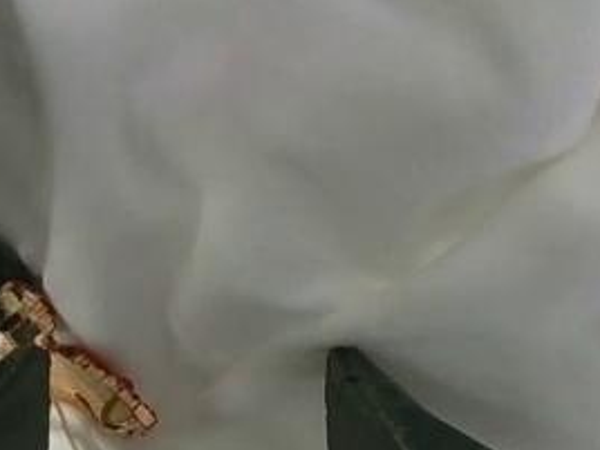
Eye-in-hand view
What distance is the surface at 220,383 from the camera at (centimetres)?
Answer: 15.2
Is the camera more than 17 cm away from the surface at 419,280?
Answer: No
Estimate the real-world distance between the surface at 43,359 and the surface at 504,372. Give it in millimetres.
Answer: 73
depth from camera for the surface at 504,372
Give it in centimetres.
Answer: 13.7
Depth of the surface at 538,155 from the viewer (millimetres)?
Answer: 124
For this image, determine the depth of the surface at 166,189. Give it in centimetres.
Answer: 14.3
